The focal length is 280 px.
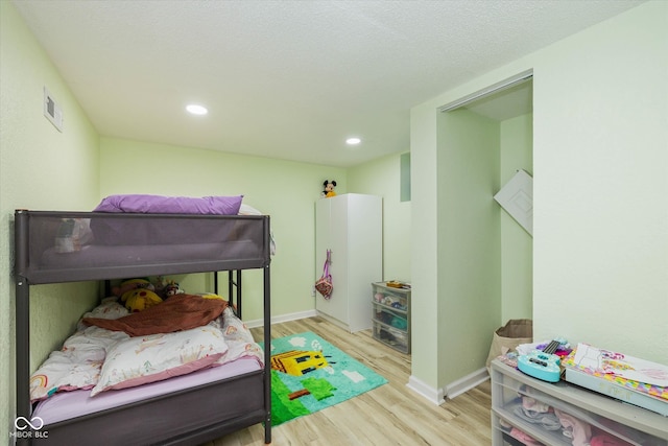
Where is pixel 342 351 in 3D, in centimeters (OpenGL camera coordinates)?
(9, -137, -296)

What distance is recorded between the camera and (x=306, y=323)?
152 inches

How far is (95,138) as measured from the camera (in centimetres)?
274

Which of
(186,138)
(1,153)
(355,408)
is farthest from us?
(186,138)

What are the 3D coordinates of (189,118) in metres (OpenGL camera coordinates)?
(-1.28, 0.93, -2.46)

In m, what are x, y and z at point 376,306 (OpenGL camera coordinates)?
(0.51, -1.01, -3.37)

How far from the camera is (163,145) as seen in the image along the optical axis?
321cm

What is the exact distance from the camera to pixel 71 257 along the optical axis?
1243 mm

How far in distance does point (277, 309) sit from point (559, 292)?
3235mm

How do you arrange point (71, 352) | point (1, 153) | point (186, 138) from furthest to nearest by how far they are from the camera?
point (186, 138), point (71, 352), point (1, 153)

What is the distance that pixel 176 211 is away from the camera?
1.46 metres

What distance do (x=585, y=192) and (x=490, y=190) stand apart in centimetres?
112

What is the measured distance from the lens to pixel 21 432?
117 centimetres

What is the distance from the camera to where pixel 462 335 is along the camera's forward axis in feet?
7.47

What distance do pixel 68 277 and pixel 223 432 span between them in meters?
1.14

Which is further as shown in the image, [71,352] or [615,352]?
[71,352]

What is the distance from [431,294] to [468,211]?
0.76 m

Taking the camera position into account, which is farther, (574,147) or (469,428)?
(469,428)

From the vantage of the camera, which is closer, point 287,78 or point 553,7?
point 553,7

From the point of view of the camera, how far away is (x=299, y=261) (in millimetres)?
4066

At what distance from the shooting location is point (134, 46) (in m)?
1.48

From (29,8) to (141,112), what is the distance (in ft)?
3.69

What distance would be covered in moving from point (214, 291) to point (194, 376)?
1931 millimetres
